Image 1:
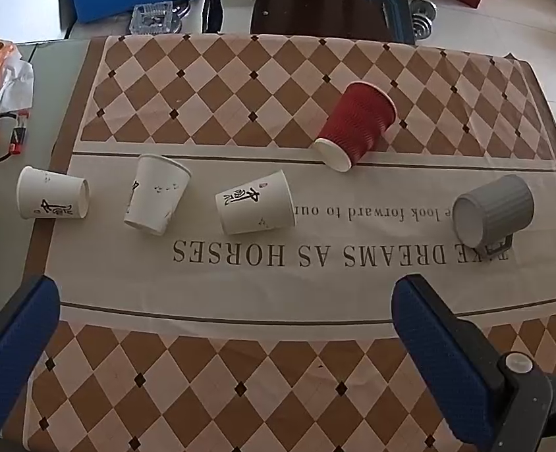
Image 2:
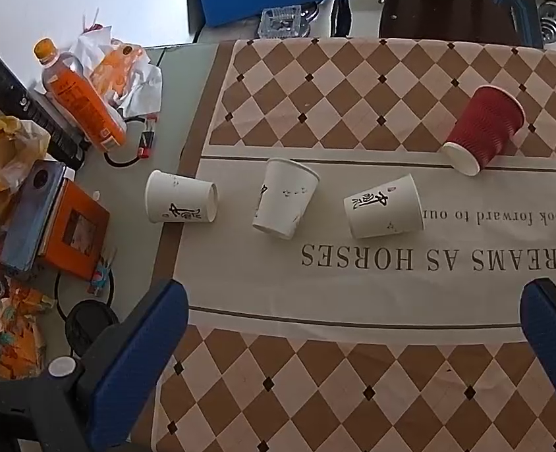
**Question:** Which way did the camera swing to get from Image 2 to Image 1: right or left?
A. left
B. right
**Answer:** B

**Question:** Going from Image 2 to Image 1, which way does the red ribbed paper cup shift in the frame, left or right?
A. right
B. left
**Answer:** B

